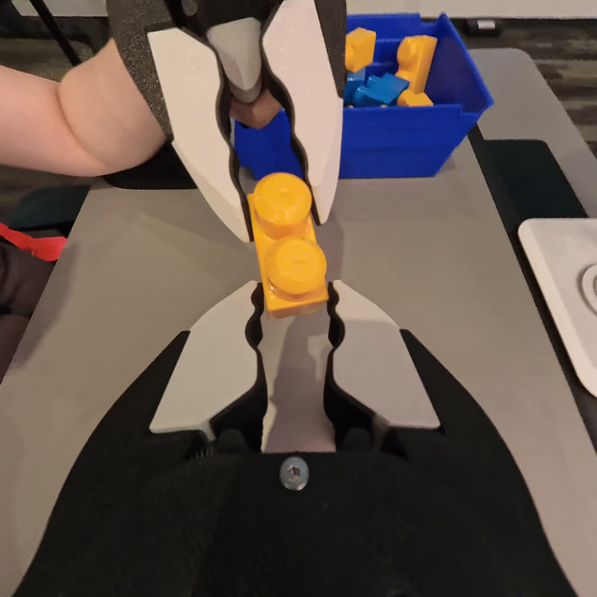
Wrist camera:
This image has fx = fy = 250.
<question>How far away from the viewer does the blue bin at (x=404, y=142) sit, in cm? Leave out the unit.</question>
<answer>30.9</answer>
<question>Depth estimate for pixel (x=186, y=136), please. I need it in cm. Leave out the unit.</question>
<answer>11.4</answer>
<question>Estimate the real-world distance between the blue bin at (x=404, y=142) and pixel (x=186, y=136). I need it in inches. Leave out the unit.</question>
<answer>11.5</answer>
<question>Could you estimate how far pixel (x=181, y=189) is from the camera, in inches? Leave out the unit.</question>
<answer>14.2</answer>
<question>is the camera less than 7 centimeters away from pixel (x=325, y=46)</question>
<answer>no</answer>
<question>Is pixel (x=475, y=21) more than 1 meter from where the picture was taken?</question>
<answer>yes</answer>
